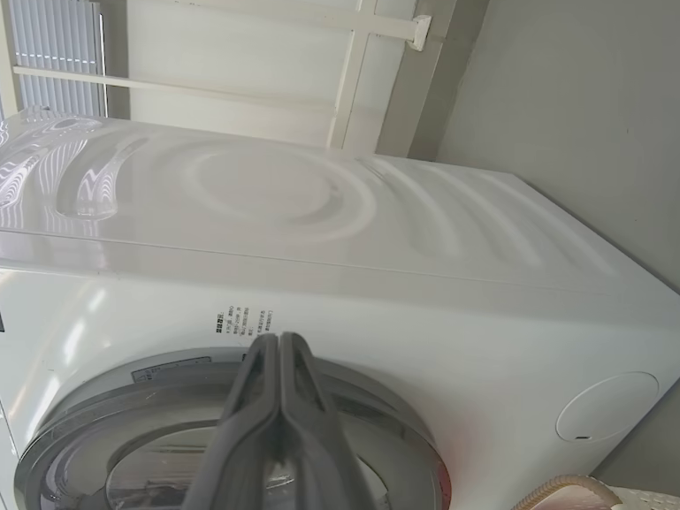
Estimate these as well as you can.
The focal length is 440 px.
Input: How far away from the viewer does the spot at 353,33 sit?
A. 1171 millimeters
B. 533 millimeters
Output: A. 1171 millimeters
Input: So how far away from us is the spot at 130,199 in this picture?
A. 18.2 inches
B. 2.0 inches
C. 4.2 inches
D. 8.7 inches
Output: A. 18.2 inches
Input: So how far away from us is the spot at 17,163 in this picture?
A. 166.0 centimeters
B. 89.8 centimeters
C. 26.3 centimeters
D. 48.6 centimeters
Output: D. 48.6 centimeters
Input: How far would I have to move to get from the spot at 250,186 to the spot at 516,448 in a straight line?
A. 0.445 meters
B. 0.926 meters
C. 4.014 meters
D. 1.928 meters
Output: A. 0.445 meters
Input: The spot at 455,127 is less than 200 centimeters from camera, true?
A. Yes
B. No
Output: A. Yes
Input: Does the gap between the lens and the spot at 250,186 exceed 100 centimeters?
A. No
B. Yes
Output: A. No
